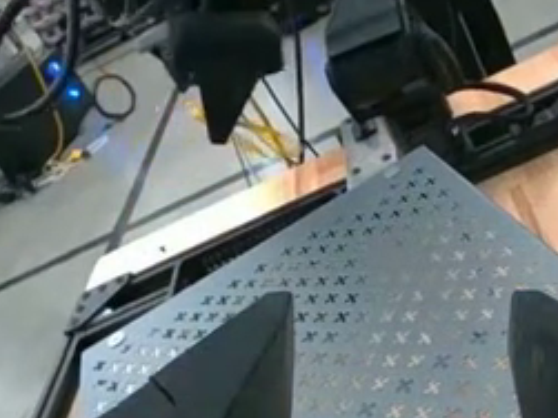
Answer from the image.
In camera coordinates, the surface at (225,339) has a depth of 0.088 meters.
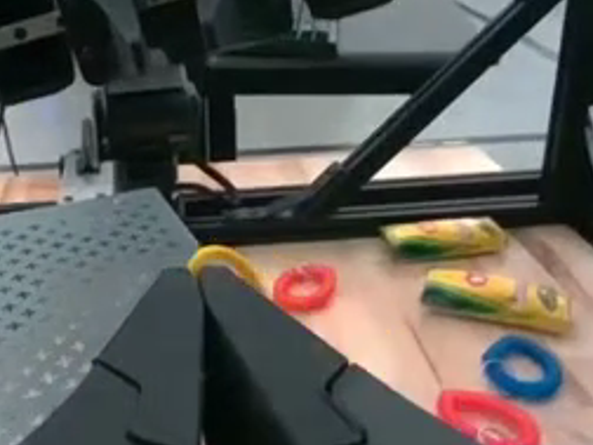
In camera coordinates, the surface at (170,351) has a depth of 0.078 meters.
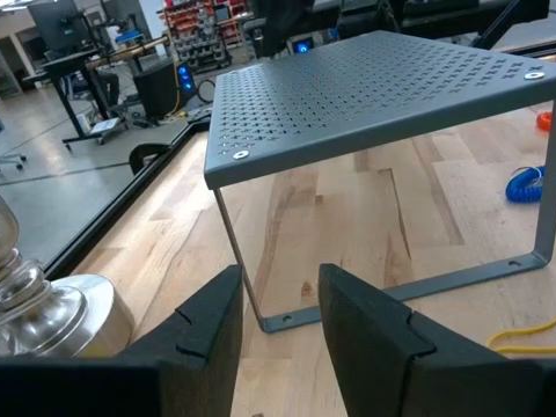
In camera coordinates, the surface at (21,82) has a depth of 4.457 meters.
